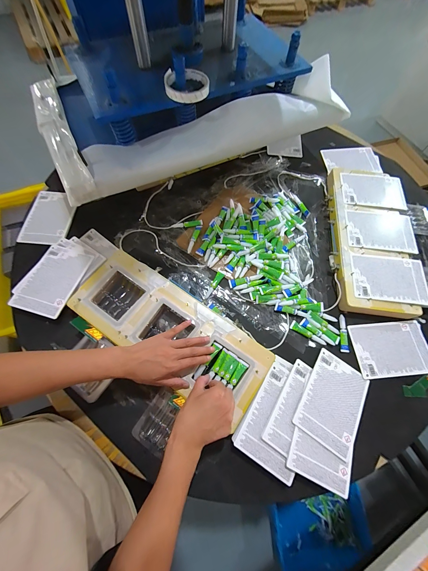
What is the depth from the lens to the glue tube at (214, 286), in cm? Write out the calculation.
Edge pixels: (223, 273), (205, 298)
Actual span across the line of sight ≈ 7.3 cm
Apparent span = √((223 − 205)² + (298 − 273)²) = 31 px
Focal length ≈ 230 px
Distance = focal length × actual span / apparent span = 230 × 7.3 / 31 = 54.2 cm
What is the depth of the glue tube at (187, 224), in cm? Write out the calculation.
Edge pixels: (172, 226), (203, 222)
Actual span across the line of sight ≈ 8.3 cm
Apparent span = √((203 − 172)² + (226 − 222)²) = 31 px
Distance = focal length × actual span / apparent span = 230 × 8.3 / 31 = 61.6 cm
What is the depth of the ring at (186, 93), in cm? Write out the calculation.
Edge pixels: (164, 85), (209, 85)
Actual span across the line of sight ≈ 9.3 cm
Apparent span = 209 − 164 = 45 px
Distance = focal length × actual span / apparent span = 230 × 9.3 / 45 = 47.5 cm
